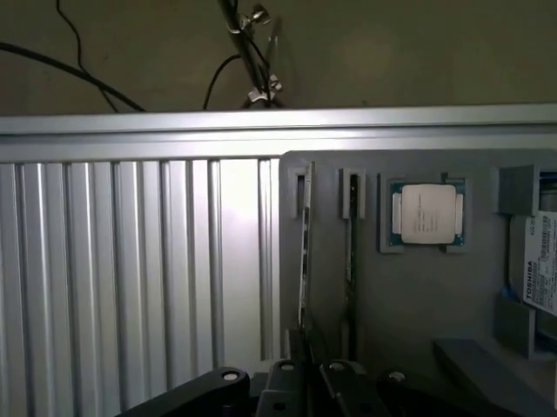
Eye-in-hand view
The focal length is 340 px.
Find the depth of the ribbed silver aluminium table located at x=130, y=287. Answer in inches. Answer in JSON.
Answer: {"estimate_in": 10.9}
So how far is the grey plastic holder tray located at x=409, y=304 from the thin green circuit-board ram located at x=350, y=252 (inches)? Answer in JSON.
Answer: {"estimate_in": 2.4}
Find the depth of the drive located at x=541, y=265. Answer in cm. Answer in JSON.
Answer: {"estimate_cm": 20.8}
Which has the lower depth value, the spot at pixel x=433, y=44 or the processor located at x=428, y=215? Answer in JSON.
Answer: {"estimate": "processor located at x=428, y=215"}
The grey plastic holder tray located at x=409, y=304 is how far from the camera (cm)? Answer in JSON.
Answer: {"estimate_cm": 25.3}
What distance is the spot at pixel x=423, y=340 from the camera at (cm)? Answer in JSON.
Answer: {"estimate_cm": 25.4}
